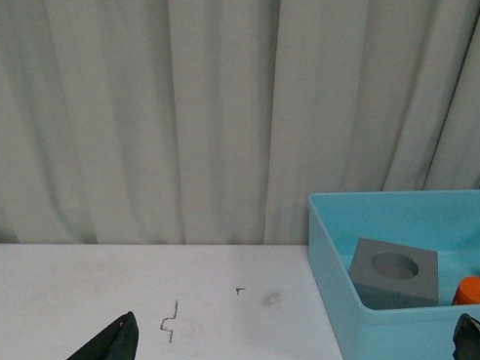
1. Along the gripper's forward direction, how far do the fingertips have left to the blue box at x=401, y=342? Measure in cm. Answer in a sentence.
In the pointing direction, the distance still to close between the jaws and the blue box at x=401, y=342 is 18.1 centimetres.
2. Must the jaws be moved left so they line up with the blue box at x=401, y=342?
no
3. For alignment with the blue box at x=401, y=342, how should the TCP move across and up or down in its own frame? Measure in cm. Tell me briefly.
Move the gripper 12.8 centimetres right and 19.4 centimetres down.
